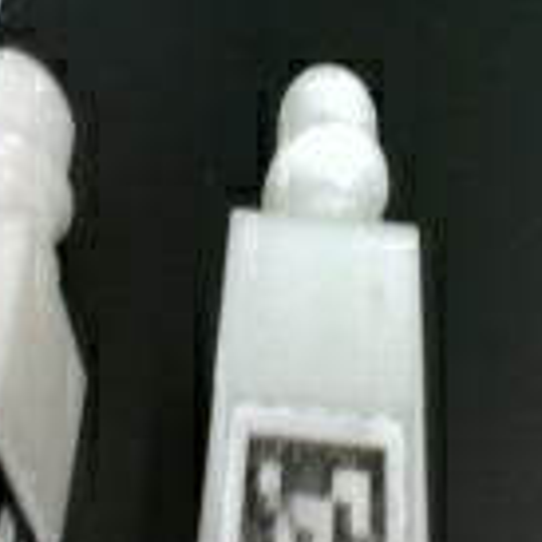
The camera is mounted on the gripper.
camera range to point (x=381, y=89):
5.9 in
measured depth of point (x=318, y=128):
4.5 in
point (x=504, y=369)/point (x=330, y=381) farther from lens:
point (x=504, y=369)
